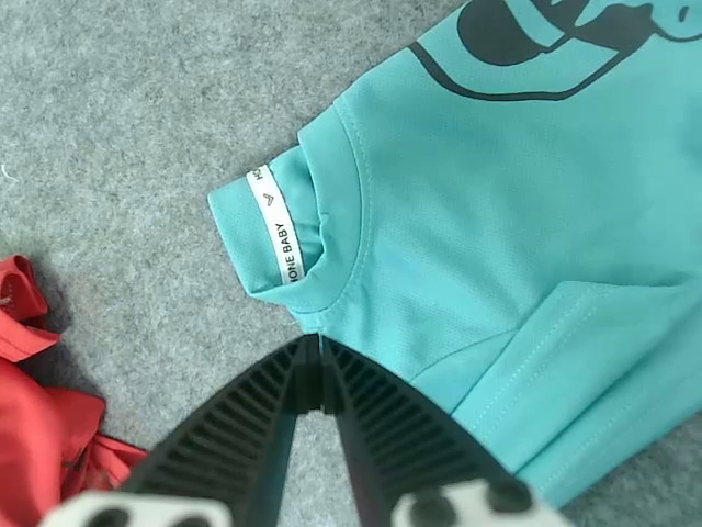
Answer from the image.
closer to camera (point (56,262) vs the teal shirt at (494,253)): teal shirt at (494,253)
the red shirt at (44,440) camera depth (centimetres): 23.2
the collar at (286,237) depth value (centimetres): 20.2
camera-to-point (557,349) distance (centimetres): 19.7
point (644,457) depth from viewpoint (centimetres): 20.5
